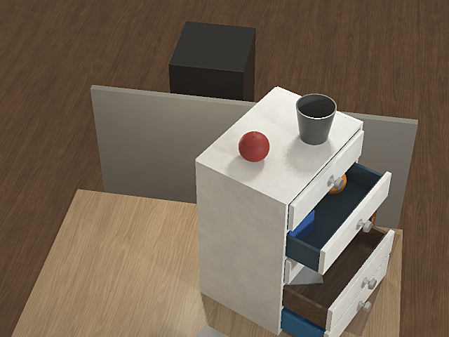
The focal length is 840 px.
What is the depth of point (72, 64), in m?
3.943
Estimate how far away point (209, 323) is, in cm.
203.1
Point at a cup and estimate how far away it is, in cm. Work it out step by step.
Position in the image: (315, 109)
Endpoints: (316, 93), (316, 144)
Size in the image = 144 − 93 = 51 px
Actual size ≈ 11.3 cm
Depth = focal length × actual size ÷ size in the image = 840 × 11.3 ÷ 51 = 186.1 cm
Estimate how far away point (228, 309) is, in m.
2.062
